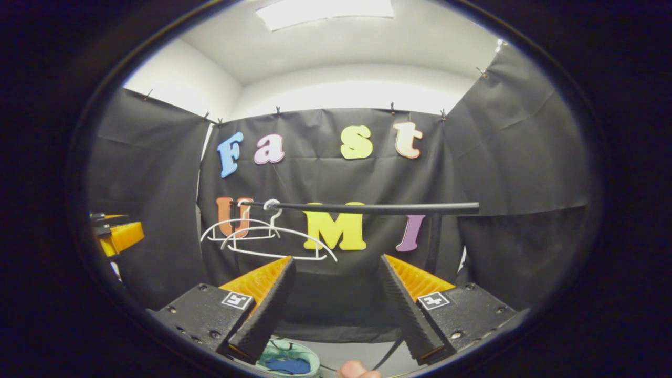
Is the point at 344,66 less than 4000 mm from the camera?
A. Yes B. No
A.
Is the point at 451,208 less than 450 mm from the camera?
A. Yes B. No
A.
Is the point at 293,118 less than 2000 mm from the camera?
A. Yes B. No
A.
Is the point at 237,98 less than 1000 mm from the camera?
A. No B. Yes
A.
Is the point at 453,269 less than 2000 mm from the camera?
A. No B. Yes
B.
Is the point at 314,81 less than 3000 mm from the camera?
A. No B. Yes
B.
